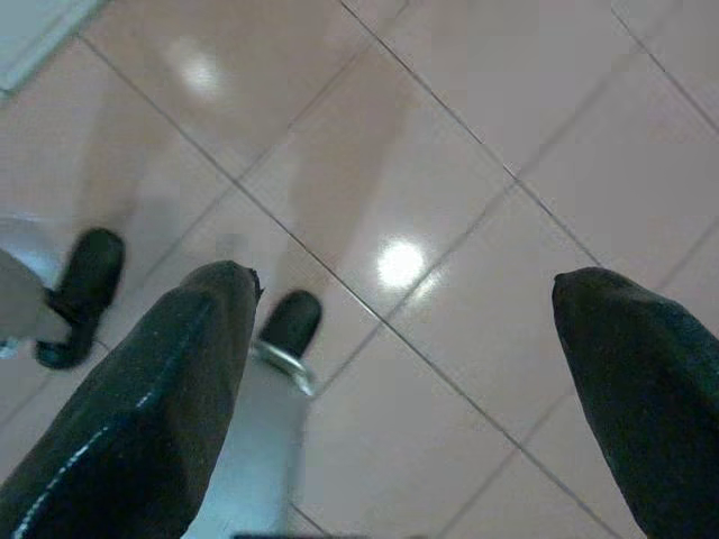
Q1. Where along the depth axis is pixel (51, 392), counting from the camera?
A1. 24.6in

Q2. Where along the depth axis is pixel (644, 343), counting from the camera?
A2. 2.7in

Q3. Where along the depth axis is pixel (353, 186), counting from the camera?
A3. 26.0in

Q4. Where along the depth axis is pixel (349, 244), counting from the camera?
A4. 26.0in

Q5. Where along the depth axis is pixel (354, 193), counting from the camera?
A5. 26.0in

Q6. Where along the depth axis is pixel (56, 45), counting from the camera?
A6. 24.3in

